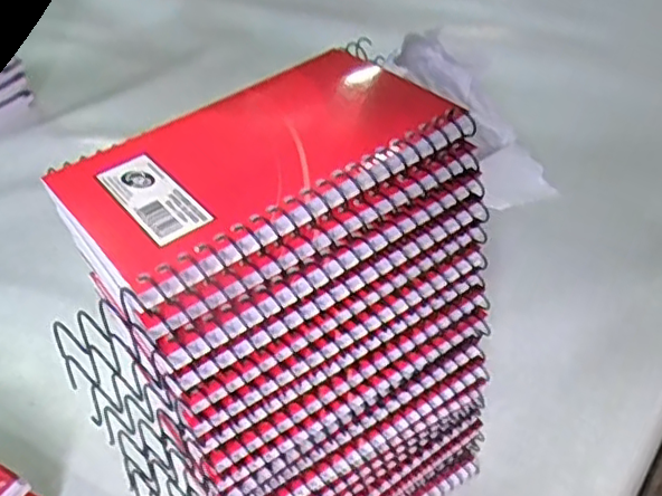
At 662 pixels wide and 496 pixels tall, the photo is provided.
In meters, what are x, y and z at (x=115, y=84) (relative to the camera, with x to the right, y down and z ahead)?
(-0.247, -0.188, 0.786)

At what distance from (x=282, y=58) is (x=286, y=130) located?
0.565m

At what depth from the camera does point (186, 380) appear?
0.698 ft

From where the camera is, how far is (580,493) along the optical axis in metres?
0.360

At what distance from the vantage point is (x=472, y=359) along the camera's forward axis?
30.7cm

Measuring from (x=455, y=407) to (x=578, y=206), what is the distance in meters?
0.266

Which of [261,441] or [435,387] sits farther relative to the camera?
[435,387]

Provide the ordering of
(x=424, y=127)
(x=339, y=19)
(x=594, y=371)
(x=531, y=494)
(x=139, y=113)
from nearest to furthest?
(x=424, y=127), (x=531, y=494), (x=594, y=371), (x=139, y=113), (x=339, y=19)

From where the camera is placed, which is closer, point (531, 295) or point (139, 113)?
point (531, 295)

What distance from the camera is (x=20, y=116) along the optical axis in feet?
2.452

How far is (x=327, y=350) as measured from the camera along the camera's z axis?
0.244 m

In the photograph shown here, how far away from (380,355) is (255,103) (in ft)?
0.356

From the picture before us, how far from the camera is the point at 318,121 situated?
0.246 meters

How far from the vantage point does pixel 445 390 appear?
0.303 metres

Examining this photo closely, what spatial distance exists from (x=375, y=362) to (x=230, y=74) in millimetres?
565

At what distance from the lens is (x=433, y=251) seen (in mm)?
254

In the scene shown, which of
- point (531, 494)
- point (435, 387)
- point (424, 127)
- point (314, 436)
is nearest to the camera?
point (424, 127)

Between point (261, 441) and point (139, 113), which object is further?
point (139, 113)

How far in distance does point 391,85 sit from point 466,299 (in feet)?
0.300

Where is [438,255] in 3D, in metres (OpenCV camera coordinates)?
(0.040, 0.003, 0.257)

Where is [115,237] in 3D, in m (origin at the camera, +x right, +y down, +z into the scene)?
(-0.065, -0.003, 0.208)

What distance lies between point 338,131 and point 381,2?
75.0 cm

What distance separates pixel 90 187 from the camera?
0.755 feet
